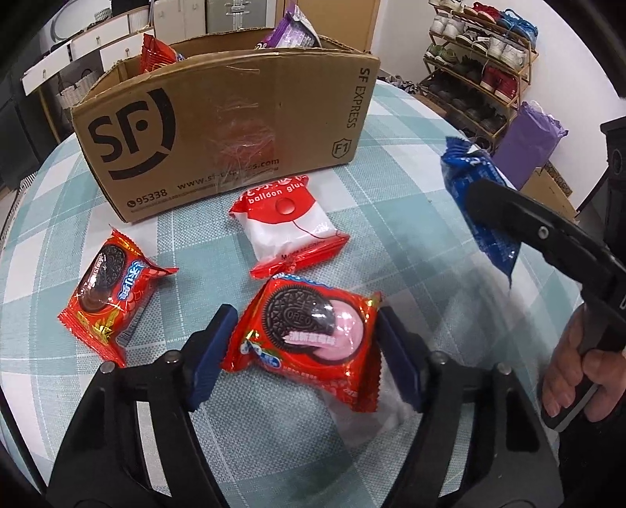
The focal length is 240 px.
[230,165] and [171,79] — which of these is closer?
[171,79]

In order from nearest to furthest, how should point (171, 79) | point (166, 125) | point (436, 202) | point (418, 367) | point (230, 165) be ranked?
point (418, 367)
point (171, 79)
point (166, 125)
point (230, 165)
point (436, 202)

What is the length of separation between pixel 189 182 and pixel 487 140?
187.8cm

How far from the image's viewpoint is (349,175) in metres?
0.204

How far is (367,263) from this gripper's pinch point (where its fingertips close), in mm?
52

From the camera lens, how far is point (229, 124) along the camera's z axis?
0.430 ft

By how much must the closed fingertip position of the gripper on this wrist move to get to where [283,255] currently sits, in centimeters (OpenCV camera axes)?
(-1.5, -3.0, 1.0)

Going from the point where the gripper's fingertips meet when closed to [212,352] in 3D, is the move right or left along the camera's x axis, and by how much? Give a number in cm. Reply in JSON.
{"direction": "left", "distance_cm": 3.7}

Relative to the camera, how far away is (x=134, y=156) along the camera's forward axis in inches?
4.47

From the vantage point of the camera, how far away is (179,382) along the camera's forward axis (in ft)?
0.206

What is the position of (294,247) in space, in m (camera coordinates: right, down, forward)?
(-0.008, -0.001, 0.142)

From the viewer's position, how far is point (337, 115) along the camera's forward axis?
0.158 metres

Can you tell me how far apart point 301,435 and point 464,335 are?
12.3 cm

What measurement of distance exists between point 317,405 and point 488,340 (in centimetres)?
12.9

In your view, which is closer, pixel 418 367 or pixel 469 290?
pixel 418 367

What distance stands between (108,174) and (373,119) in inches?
12.29

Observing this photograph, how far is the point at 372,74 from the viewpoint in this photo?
0.136m

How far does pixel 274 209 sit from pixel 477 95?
199.8 centimetres

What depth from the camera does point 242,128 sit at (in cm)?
13.7

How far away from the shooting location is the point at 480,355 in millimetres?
123

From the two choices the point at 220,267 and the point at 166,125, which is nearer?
the point at 166,125

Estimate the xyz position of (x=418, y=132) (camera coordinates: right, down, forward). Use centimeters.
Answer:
(15.4, -16.3, 28.5)

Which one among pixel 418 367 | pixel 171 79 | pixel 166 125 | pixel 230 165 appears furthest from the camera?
pixel 230 165

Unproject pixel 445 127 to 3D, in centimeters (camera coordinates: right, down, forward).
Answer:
(22.9, -20.1, 31.8)

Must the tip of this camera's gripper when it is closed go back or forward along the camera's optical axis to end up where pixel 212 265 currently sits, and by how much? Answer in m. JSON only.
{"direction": "forward", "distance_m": 0.026}

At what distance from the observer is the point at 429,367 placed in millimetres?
68

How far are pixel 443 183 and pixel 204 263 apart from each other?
0.762 ft
